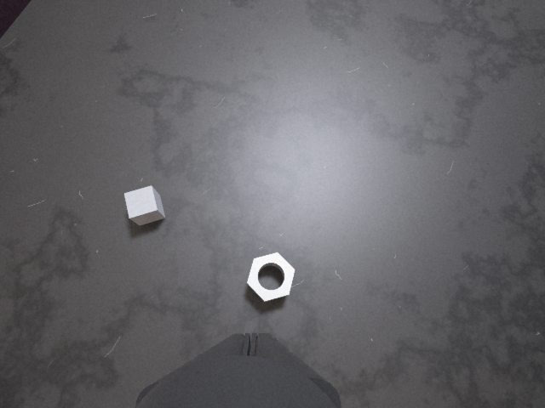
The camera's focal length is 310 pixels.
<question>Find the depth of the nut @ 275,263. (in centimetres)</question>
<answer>That's 23.3 cm.</answer>
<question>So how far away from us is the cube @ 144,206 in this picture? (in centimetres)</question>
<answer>The cube @ 144,206 sits about 23.9 cm away.</answer>
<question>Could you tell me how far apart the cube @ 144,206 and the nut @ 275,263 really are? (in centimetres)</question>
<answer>Approximately 11.1 cm.</answer>
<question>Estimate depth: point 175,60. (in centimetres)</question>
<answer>It's 31.4 cm away.</answer>
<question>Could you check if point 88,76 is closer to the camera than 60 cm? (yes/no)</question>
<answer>yes</answer>
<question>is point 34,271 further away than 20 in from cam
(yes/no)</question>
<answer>no</answer>
